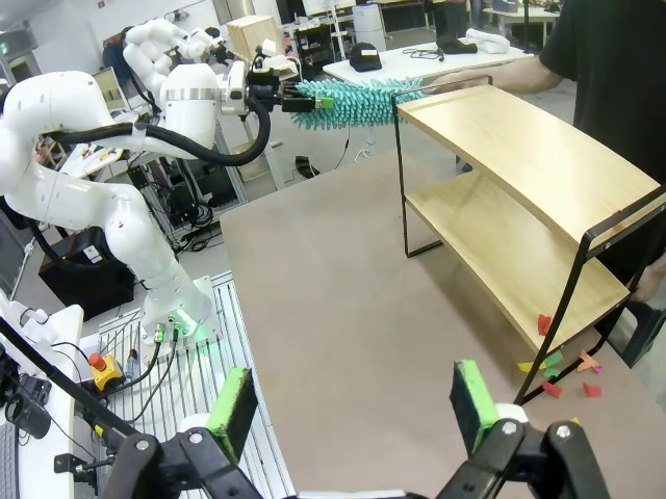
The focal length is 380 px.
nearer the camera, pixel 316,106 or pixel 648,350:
pixel 316,106
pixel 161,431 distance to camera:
29.3 inches
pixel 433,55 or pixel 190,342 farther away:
pixel 433,55
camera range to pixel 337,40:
180.4 inches
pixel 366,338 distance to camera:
26.7 inches
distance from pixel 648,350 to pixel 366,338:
57.3 inches
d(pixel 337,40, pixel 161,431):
203.1 inches
